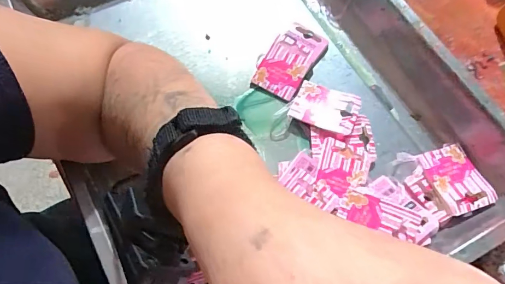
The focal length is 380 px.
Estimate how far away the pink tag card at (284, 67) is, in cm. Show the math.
Edges: (311, 30), (266, 92)
Real size ~ 7.8 cm
Size in the image = sqrt((311 - 266)**2 + (92 - 30)**2) = 77 px
Depth = focal length * real size / size in the image = 380 * 7.8 / 77 = 38.5 cm
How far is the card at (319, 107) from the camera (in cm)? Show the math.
Edges: (291, 100), (355, 120)
Real size ~ 6.4 cm
Size in the image = sqrt((355 - 291)**2 + (120 - 100)**2) = 67 px
Depth = focal length * real size / size in the image = 380 * 6.4 / 67 = 36.3 cm
